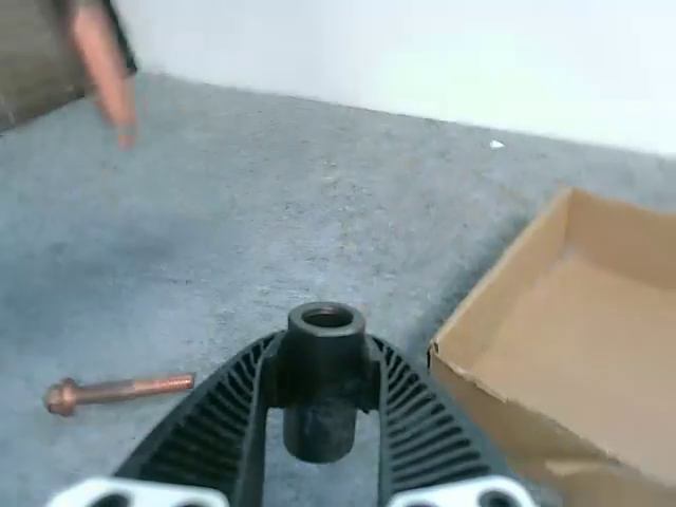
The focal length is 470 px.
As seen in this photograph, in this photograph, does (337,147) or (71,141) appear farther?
(71,141)

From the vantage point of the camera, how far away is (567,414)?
23.3 centimetres

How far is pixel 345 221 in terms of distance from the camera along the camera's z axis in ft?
1.243

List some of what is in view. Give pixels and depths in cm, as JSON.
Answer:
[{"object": "black sleeve", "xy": [322, 370], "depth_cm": 11.1}]

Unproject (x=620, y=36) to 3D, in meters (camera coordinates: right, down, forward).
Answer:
(0.220, -0.177, 0.387)

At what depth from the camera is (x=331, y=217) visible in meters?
0.385

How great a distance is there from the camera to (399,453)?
0.278 ft

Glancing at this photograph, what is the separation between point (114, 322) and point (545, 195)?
32.8 cm

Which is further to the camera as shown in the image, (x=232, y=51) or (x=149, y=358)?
(x=232, y=51)

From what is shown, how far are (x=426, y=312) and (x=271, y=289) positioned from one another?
0.106 m

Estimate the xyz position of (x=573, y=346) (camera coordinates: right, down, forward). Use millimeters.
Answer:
(122, 51, 263)

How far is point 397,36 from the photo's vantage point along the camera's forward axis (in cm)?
47.9

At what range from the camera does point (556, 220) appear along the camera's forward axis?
28.3 cm

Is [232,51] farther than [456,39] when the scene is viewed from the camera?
Yes

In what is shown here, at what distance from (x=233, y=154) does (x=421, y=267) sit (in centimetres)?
25.9

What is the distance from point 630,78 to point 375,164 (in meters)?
0.225

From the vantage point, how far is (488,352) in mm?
264

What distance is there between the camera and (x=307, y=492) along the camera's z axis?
21.8 cm
